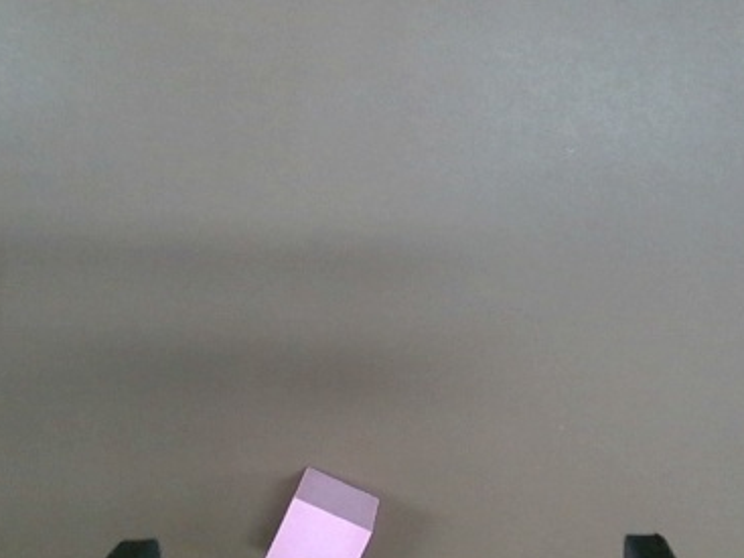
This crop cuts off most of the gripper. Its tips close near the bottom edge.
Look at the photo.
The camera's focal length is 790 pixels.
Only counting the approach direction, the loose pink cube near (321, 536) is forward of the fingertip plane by 0.39 meters.
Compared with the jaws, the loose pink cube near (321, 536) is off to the left.
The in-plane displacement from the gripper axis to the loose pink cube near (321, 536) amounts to 0.08 meters to the left and 0.19 meters down.
